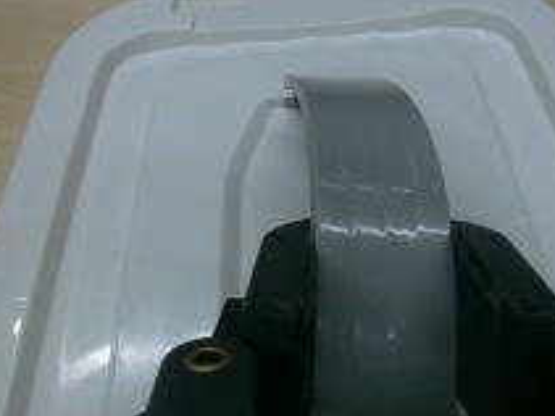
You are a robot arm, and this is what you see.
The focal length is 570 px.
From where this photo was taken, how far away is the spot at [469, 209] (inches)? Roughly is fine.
7 inches
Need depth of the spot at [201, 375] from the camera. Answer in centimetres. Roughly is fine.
7 centimetres
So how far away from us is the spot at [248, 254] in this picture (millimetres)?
163 millimetres
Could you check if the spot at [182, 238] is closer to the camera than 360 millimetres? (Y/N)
Y
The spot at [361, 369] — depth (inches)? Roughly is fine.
3 inches
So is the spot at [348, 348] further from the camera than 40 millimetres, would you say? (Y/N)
Y
